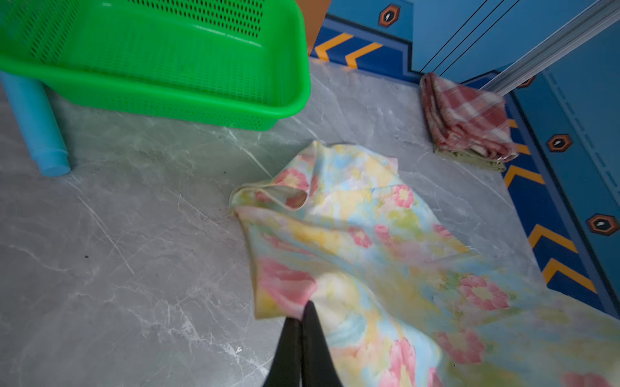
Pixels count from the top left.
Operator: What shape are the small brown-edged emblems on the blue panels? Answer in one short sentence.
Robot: The emblems are hexagons.
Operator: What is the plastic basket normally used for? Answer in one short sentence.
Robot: It is normally used for holding or carrying things such as laundry.
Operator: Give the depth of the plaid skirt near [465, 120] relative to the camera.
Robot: The distance between the lens and the plaid skirt near [465, 120] is 0.52 m.
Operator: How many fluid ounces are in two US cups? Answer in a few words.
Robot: 16 US fluid ounces
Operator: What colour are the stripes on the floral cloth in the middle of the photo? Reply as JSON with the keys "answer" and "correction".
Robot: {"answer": null, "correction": "The cloth has no stripes; it has a pattern of flowers."}
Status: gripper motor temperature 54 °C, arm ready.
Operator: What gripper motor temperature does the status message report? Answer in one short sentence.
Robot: The gripper motor temperature is 54 °C.
